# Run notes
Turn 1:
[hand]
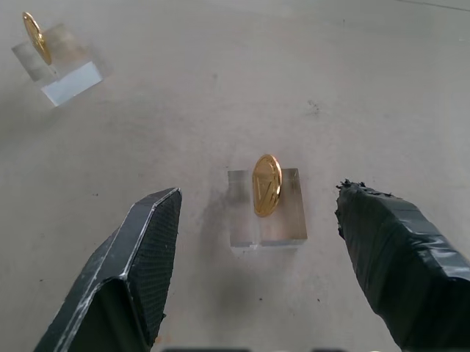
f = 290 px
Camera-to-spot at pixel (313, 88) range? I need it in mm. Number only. 167
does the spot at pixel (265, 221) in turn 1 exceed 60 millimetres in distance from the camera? Yes
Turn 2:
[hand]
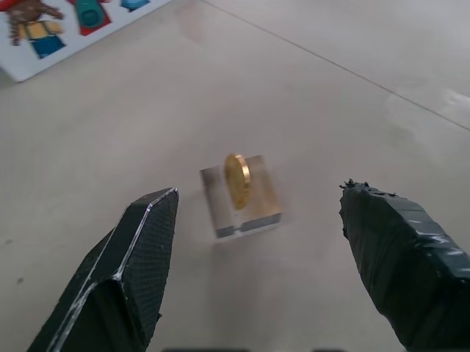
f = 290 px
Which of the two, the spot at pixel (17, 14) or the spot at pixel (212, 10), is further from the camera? spot at pixel (212, 10)
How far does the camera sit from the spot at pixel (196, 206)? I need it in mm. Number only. 143
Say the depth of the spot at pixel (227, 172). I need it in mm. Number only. 142
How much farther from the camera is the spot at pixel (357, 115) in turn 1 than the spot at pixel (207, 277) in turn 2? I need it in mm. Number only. 35
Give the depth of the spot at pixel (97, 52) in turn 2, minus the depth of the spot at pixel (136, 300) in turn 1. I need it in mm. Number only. 150
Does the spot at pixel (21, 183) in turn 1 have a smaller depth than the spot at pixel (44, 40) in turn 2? Yes
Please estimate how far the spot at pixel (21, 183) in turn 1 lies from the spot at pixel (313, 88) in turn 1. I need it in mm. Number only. 163
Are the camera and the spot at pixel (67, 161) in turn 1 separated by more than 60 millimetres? Yes
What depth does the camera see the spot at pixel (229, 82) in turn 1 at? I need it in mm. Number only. 170
